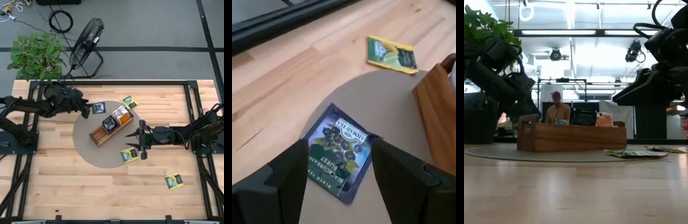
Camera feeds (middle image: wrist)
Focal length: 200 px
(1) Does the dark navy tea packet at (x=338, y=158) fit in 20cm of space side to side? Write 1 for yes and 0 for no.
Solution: 1
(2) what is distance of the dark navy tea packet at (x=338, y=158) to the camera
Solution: 18.3cm
